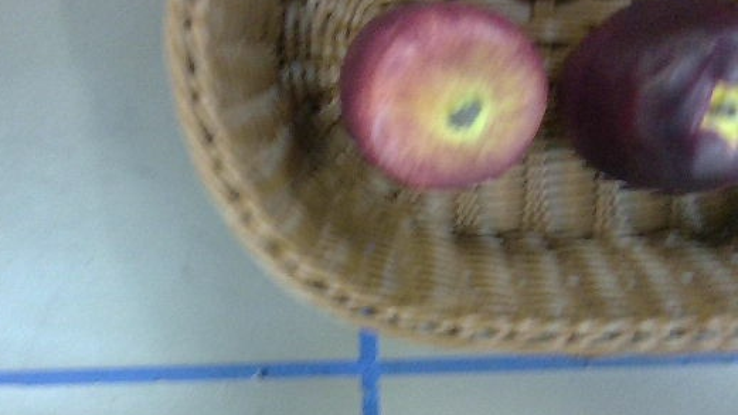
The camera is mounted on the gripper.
Can I get the width of the red apple at [444, 84]? No need to be exact.

8 centimetres

What distance separates the red apple at [444, 84] from the camera? No need to be exact.

24 centimetres

